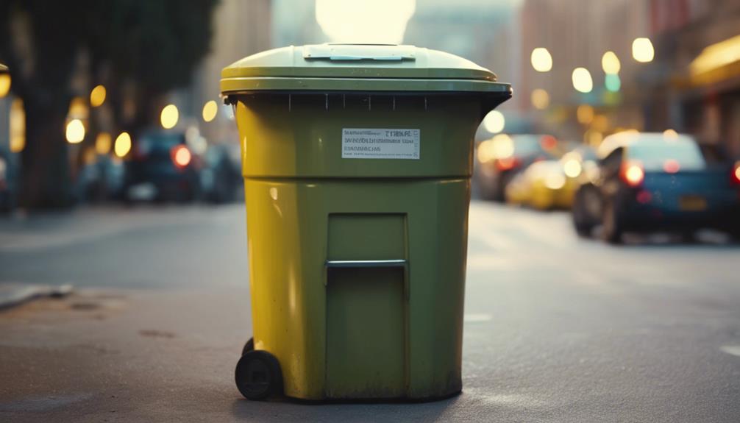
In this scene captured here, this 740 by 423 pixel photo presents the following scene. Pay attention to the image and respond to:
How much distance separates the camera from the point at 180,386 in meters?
6.00

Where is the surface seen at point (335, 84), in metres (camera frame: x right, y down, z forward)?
(-0.15, -0.54, 5.35)

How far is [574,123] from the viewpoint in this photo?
216 ft

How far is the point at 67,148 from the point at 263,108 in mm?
20970

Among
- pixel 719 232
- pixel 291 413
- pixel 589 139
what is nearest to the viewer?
pixel 291 413

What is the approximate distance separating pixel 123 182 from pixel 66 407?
2386cm

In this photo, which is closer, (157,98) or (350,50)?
(350,50)

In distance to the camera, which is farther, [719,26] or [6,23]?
[719,26]

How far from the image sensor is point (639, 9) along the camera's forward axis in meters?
47.9

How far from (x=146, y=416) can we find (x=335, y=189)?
1240mm

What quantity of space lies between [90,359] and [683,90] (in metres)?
34.7

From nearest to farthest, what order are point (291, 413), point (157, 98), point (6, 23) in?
point (291, 413) → point (6, 23) → point (157, 98)

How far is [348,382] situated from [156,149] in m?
22.8

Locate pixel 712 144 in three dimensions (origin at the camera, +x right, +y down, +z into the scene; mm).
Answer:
(4498, -879, 16562)

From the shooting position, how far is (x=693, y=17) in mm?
39031

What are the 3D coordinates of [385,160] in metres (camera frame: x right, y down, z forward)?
(0.06, -0.22, 5.43)

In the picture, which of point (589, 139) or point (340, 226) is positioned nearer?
point (340, 226)

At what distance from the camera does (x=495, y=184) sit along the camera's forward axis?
104 feet

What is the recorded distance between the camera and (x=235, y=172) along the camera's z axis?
102 ft

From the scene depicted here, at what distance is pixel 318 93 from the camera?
535 centimetres

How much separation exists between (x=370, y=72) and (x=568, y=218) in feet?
60.5

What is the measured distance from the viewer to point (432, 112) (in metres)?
5.53

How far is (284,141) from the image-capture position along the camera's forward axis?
545 centimetres
